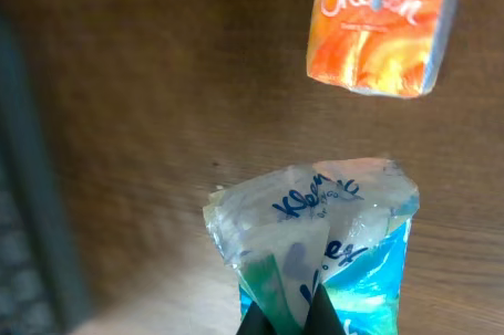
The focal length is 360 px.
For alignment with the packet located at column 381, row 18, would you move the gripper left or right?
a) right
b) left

a

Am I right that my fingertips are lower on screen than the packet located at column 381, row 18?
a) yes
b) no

a

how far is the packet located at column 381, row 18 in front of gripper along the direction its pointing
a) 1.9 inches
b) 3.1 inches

b

